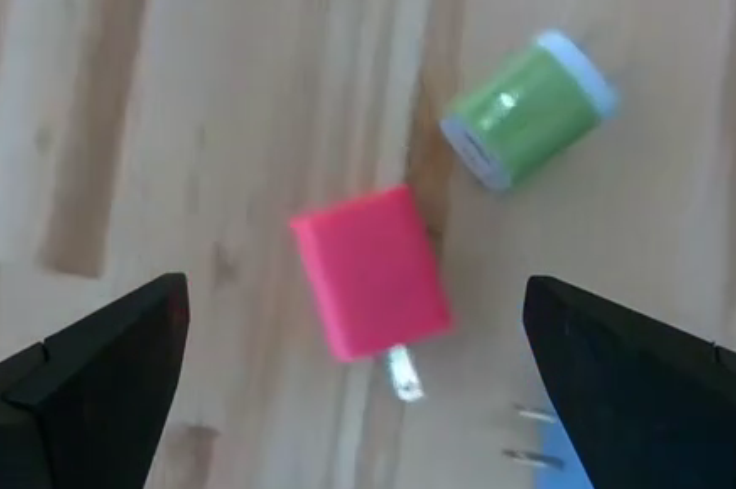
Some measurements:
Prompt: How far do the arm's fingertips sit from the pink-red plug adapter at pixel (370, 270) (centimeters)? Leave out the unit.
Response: 3

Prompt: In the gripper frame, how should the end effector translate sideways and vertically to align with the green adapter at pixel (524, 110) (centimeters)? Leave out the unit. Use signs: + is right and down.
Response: 5, -3

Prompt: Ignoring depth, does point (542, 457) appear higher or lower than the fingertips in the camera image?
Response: lower

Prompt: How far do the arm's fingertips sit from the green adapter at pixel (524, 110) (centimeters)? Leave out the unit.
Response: 7

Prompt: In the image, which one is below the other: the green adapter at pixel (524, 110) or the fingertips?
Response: the fingertips

